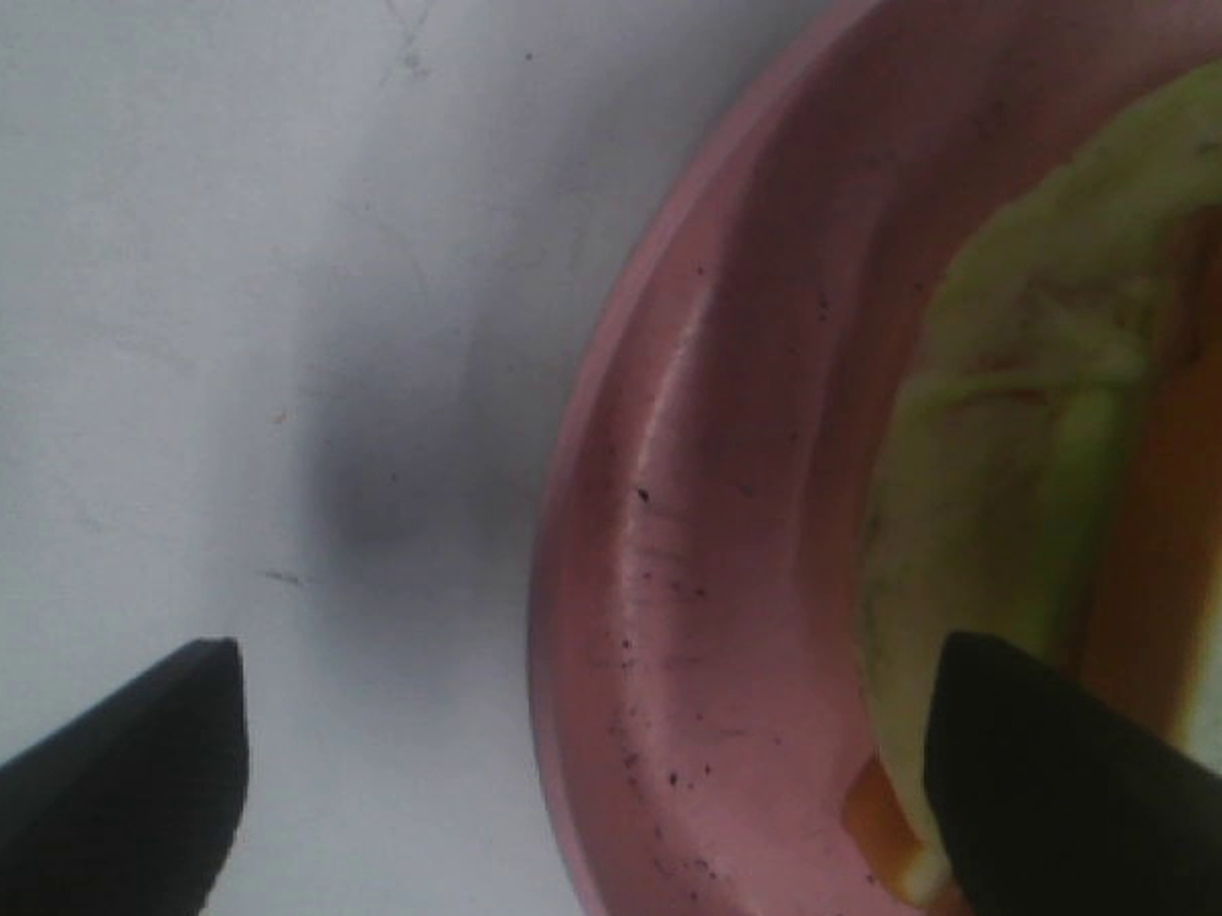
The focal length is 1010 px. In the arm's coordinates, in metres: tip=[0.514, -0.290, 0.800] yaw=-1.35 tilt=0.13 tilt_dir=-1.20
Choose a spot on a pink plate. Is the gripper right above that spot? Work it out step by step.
Pink plate: pixel (692, 606)
Where the gripper would land: (551, 560)
Gap right in the picture ≈ 0.024 m
Gap up in the picture ≈ -0.009 m
Picture right, in the arm's axes = (cos(yaw), sin(yaw)) = (cos(-1.35), sin(-1.35)) = (0.219, -0.976)
Picture up, in the arm's axes = (-sin(yaw), cos(yaw)) = (0.976, 0.219)
Move = gap right × picture right + gap up × picture up = 0.024 × (0.219, -0.976) + (-0.009) × (0.976, 0.219) = (-0.004, -0.025) m
Goal = tip + move = (0.514, -0.290) + (-0.004, -0.025) = (0.510, -0.315) m
Length of the move = √((-0.004)² + (-0.025)²) = 0.025 m
Lined up (within 0.02 m)? 0.025 ≥ 0.02, so no
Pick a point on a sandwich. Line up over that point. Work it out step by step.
Sandwich: pixel (1016, 444)
Where the gripper would land: (551, 560)
Gap right in the picture ≈ 0.060 m
Gap up in the picture ≈ 0.025 m
Picture right, in the arm's axes = (cos(yaw), sin(yaw)) = (cos(-1.35), sin(-1.35)) = (0.219, -0.976)
Picture up, in the arm's axes = (-sin(yaw), cos(yaw)) = (0.976, 0.219)
Move = gap right × picture right + gap up × picture up = 0.060 × (0.219, -0.976) + 0.025 × (0.976, 0.219) = (0.038, -0.053) m
Goal = tip + move = (0.514, -0.290) + (0.038, -0.053) = (0.552, -0.343) m
Length of the move = √(0.038² + (-0.053)²) = 0.065 m
Lined up before moving (within 0.02 m)? 0.065 ≥ 0.02, so no
